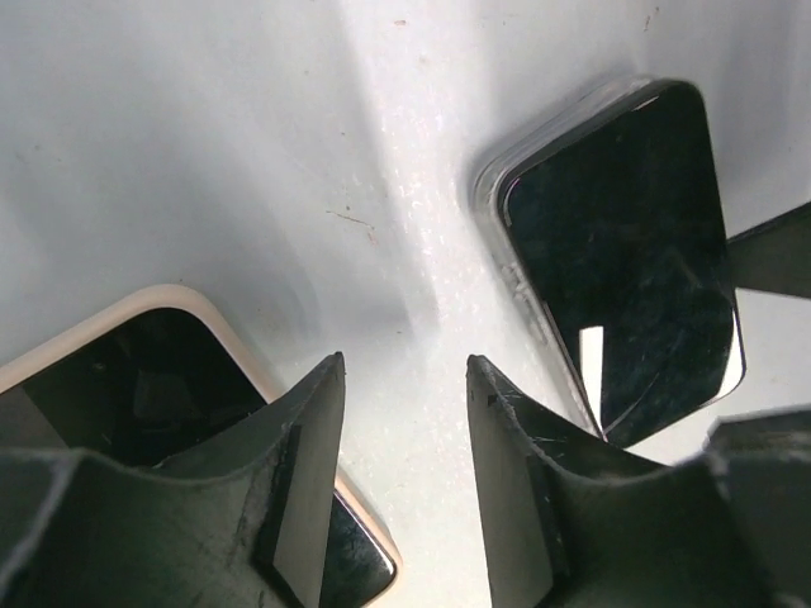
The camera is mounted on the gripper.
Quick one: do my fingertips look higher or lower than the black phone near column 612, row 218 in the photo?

Lower.

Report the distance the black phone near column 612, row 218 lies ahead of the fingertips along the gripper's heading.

Approx. 2 in.

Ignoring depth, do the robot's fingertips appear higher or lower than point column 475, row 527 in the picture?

Higher.

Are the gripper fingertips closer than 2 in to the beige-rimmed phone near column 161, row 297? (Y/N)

N.

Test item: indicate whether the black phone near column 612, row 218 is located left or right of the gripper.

Right.

